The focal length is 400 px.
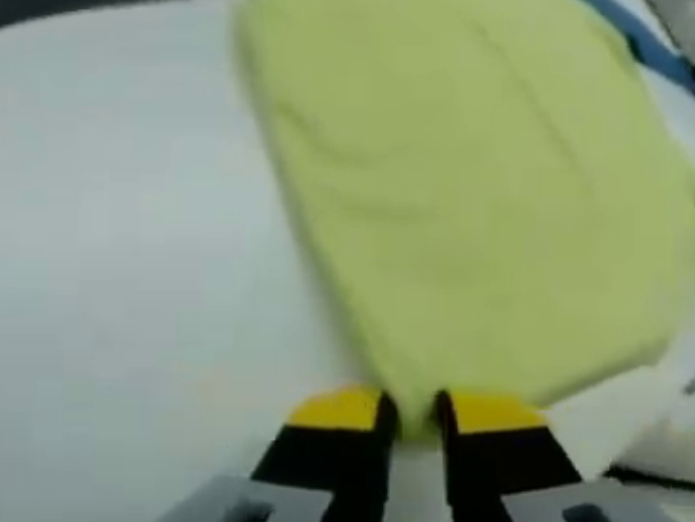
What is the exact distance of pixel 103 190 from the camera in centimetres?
11.0

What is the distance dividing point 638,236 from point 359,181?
0.614 feet

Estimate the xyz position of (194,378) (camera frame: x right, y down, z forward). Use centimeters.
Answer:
(-4.4, 3.4, 10.7)

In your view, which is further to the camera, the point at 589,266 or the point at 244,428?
the point at 589,266

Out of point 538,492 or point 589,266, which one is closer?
point 538,492

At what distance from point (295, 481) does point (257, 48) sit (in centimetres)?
14.7

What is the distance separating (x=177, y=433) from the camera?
10.1cm

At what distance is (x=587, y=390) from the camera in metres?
0.158

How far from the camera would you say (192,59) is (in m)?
0.132

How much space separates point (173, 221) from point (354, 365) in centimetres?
7.1

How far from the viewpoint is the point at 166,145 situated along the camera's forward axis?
4.76 inches

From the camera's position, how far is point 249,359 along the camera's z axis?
11.4 cm

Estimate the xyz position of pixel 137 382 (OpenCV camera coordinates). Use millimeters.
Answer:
(-61, 35, 101)

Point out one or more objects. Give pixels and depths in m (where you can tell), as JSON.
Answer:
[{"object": "yellow shirt", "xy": [471, 133], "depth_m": 0.170}, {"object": "white table", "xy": [18, 264]}]

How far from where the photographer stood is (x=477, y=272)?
0.150 meters

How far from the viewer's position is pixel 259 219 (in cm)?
12.7

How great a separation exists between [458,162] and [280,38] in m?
0.092

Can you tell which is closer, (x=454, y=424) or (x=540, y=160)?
(x=454, y=424)
